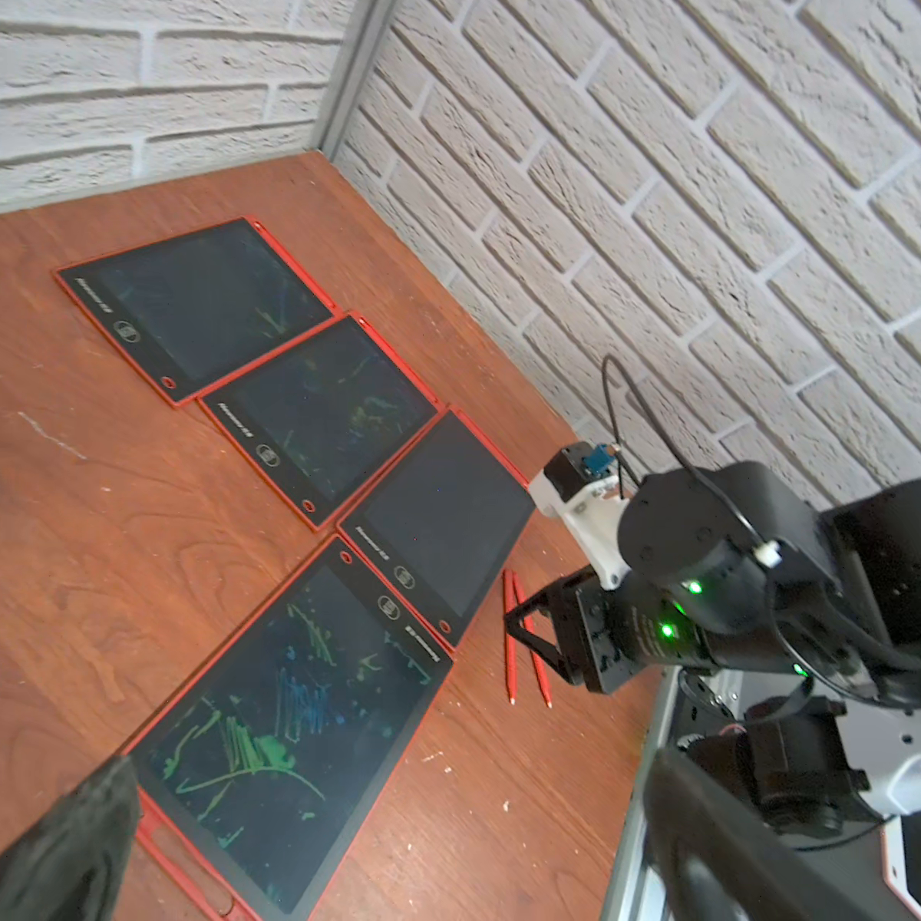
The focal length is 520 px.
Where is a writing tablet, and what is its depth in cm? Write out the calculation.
Location: (266, 756)
Edges: (220, 652), (374, 799)
Span in the image = √((374 − 220)² + (799 − 652)²) = 213 px
Physical span ≈ 13.9 cm
Depth = focal length × physical span ÷ span in the image = 520 × 13.9 ÷ 213 = 33.9 cm
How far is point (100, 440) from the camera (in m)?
0.367
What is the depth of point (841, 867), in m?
0.523
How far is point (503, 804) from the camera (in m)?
0.390
